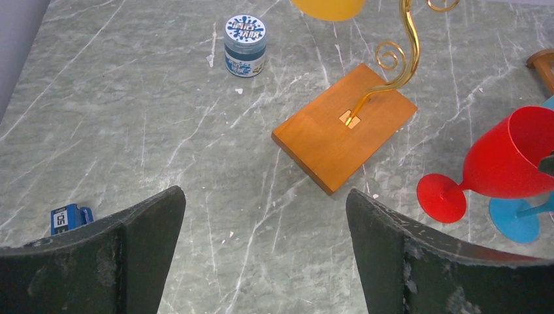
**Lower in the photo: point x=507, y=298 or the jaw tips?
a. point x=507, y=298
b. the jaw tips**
a. point x=507, y=298

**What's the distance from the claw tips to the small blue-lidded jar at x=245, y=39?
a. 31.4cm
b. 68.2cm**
a. 31.4cm

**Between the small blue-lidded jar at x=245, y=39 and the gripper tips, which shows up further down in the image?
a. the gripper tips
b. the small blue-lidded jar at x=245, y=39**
a. the gripper tips

